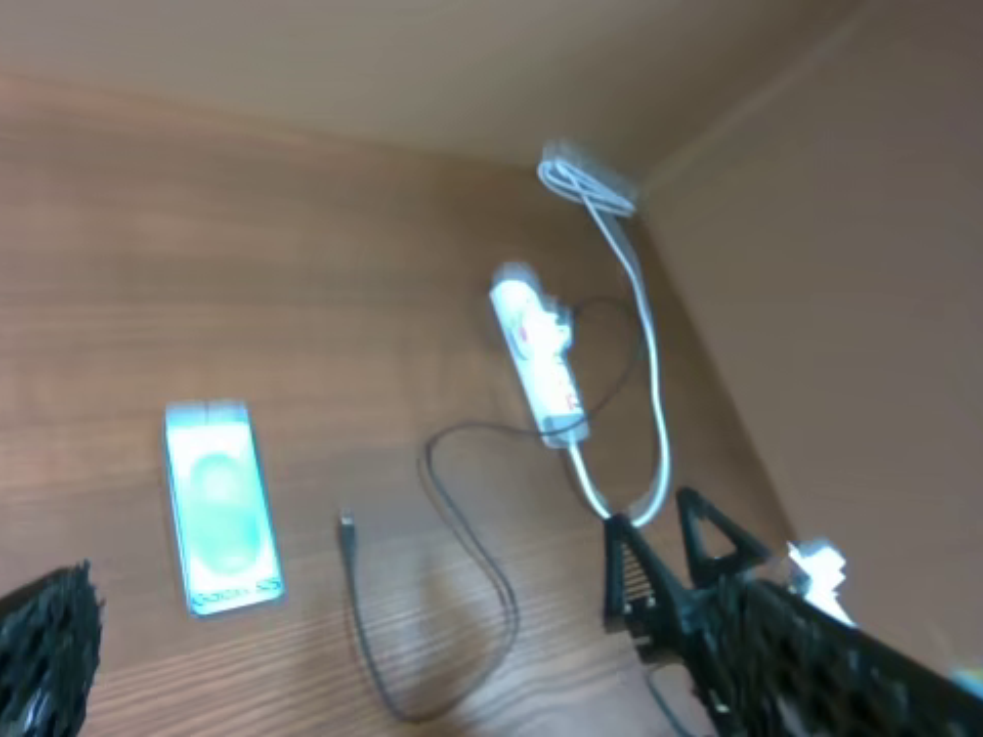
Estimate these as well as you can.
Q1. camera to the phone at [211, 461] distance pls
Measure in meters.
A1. 0.514 m.

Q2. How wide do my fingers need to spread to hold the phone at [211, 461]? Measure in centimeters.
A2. 6.8 cm.

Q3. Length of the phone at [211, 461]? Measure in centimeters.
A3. 16.0 cm.

